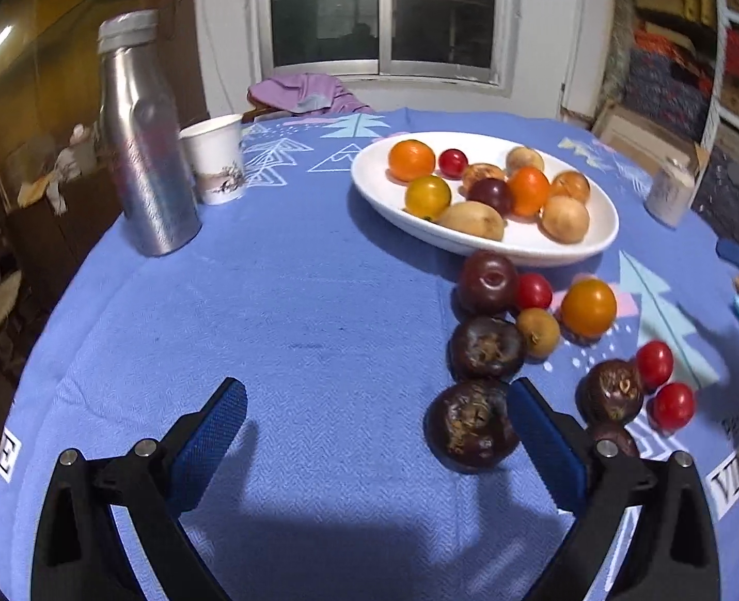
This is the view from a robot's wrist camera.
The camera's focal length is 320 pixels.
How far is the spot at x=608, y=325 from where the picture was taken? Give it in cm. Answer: about 15.5 centimeters
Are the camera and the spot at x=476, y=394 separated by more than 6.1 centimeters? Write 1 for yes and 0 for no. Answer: 1
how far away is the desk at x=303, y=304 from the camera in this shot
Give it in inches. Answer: about 7.7 inches
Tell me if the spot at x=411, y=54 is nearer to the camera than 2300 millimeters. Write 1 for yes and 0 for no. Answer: 1
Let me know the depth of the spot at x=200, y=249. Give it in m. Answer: about 0.242 meters
